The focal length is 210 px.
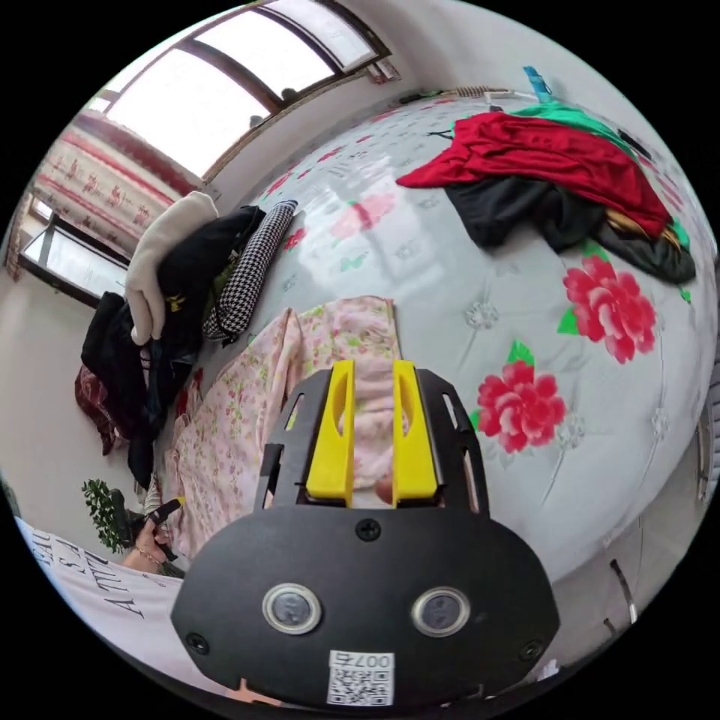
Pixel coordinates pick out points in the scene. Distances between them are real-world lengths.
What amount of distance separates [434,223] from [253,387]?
39.5cm

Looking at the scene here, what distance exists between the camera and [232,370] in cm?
36.9

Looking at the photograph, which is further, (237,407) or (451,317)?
(237,407)

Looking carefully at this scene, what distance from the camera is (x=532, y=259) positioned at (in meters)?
0.179

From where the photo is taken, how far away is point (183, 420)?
0.469m

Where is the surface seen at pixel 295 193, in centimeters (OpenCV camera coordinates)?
(-26.3, -68.5, 63.7)

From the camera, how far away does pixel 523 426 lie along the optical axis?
0.486 feet

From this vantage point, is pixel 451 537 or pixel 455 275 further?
pixel 455 275

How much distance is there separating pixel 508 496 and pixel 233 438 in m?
0.397

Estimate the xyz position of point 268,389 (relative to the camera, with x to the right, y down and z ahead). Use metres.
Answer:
(-0.148, 0.035, 0.312)

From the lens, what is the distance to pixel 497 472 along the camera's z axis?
0.147m

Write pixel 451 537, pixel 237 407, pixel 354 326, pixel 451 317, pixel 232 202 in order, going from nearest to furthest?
1. pixel 451 537
2. pixel 451 317
3. pixel 354 326
4. pixel 237 407
5. pixel 232 202

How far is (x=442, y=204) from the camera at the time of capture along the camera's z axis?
26.8 centimetres

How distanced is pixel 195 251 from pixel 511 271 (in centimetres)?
54.0

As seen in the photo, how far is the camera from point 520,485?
0.132 m

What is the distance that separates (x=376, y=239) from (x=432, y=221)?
0.096m

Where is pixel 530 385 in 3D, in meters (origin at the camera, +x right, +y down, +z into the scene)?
(0.153, 0.017, 0.154)

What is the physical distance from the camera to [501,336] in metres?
0.180

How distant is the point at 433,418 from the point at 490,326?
0.522 ft

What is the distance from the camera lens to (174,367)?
537 millimetres

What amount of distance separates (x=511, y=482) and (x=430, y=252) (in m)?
0.280

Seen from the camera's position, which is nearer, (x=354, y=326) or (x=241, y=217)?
(x=354, y=326)

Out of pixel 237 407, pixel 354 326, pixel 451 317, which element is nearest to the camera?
pixel 451 317
